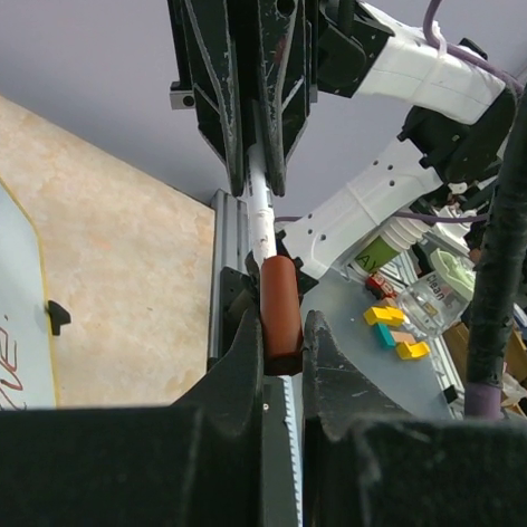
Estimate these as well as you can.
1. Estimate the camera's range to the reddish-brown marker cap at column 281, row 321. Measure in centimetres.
13.3 cm
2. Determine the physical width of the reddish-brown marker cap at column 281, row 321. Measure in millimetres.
11 mm
